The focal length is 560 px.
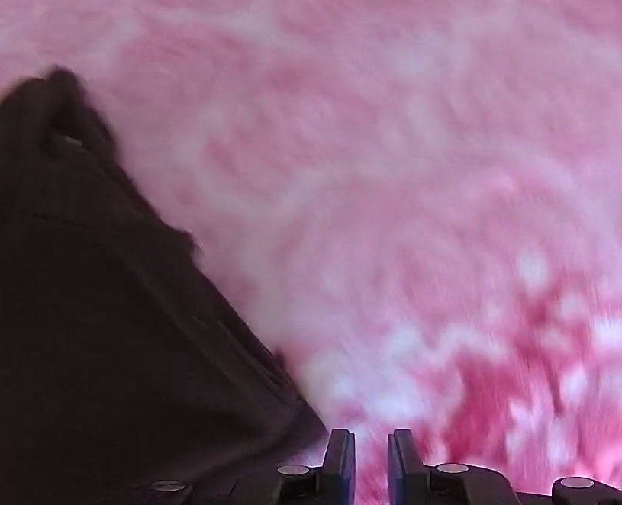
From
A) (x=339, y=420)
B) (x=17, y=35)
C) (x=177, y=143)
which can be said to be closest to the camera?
(x=339, y=420)

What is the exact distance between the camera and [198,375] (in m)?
0.215

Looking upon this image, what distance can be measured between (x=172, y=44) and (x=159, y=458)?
11.44 inches

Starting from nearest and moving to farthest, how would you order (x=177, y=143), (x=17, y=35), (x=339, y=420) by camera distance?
(x=339, y=420), (x=177, y=143), (x=17, y=35)

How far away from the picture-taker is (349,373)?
0.738ft

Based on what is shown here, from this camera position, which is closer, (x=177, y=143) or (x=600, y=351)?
(x=600, y=351)

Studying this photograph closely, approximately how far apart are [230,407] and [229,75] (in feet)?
0.723

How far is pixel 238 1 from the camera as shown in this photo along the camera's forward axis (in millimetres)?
398

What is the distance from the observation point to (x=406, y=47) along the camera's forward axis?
33.5 cm

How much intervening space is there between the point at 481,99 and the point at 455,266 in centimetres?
11.2

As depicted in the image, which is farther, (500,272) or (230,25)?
(230,25)

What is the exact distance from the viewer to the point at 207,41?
373 millimetres

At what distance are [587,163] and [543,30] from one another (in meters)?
0.119

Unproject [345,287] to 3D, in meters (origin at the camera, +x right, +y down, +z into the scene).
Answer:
(0.015, 0.015, 0.247)

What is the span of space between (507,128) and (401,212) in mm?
81

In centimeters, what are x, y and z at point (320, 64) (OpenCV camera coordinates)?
(0.4, -11.6, 33.6)

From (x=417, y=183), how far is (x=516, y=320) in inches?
3.32

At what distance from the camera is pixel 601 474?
0.192m

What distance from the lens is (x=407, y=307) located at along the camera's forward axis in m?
0.237

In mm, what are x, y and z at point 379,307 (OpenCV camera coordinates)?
(29, 23, 239)

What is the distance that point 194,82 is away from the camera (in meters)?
0.346

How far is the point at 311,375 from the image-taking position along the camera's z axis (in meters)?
0.227

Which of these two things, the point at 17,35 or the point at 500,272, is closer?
the point at 500,272
